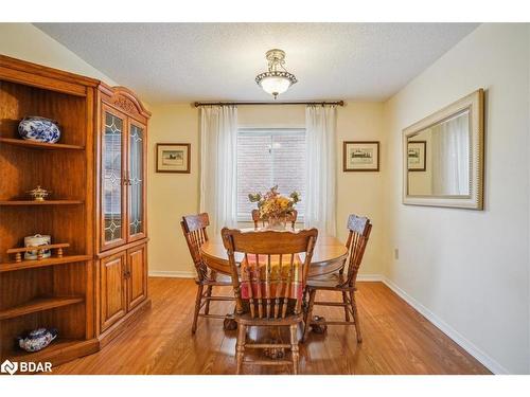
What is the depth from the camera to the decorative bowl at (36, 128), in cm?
188.0
